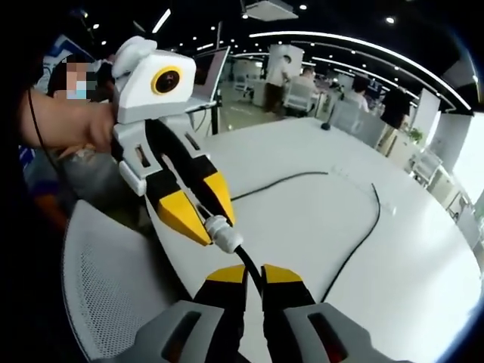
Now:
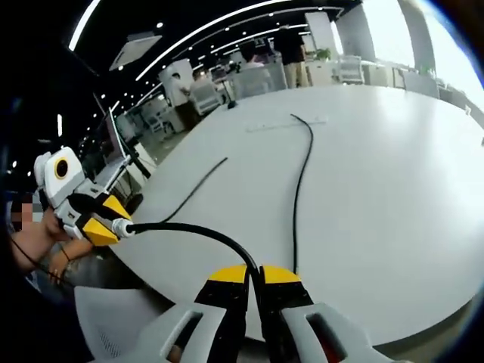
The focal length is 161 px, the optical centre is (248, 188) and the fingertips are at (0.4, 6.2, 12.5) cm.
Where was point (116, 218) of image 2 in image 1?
[220, 217]
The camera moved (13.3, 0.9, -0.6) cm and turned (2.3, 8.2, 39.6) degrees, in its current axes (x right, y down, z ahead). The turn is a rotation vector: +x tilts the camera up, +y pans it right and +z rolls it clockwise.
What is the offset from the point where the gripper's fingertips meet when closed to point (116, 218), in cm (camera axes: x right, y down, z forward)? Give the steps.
Same point in image 1: (220, 217)
Lens distortion: too large to triangulate
Depth by eye ≈ 14.0 cm
Right of the camera ≈ -15.6 cm
Down from the camera ≈ 3.7 cm
From the fingertips = (right, down, depth) - fingertips = (-15.6, 3.7, 14.0) - (0.4, 6.2, 12.5) = (-16.0, -2.5, 1.5) cm
Between the fingers? no
